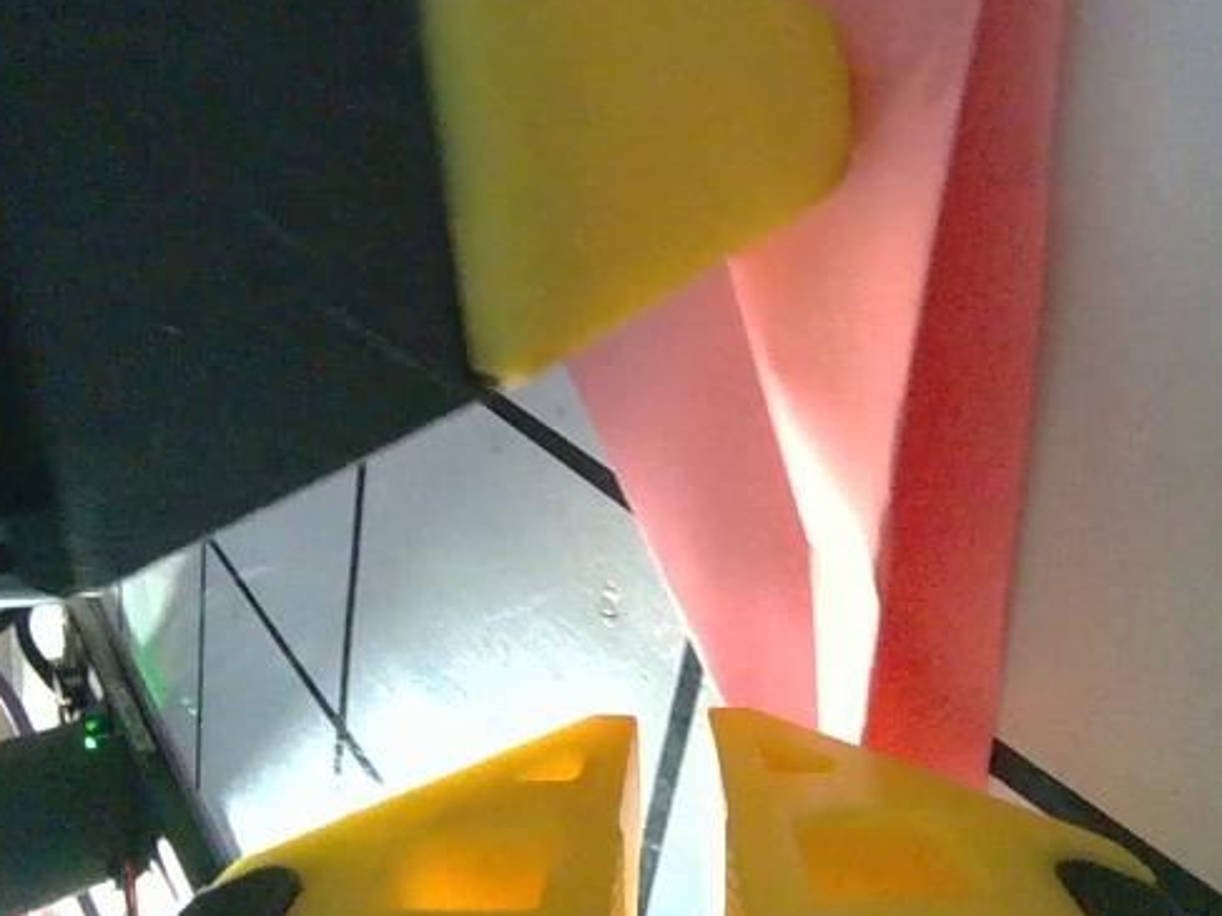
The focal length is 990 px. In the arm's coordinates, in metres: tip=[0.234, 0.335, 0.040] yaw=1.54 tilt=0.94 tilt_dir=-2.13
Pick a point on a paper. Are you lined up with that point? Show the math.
Paper: at (899, 287)
Where the gripper would land if lowered straight down: (848, 697)
Offset right in the picture ≈ 0.009 m
Offset up in the picture ≈ 0.044 m
Picture right, in the arm's axes = (cos(yaw), sin(yaw)) = (cos(1.54), sin(1.54)) = (0.031, 1.000)
Picture up, in the arm's axes = (-sin(yaw), cos(yaw)) = (-1.000, 0.031)
Move = offset right · picture right + offset up · picture up = 0.009 · (0.031, 1.000) + 0.044 · (-1.000, 0.031) = (-0.044, 0.010) m
New position = tip + move = (0.234, 0.335) + (-0.044, 0.010) = (0.190, 0.345) m
Distance to move = √((-0.044)² + 0.010²) = 0.045 m
Lined up (within 0.02 m)? 0.045 ≥ 0.02, so no
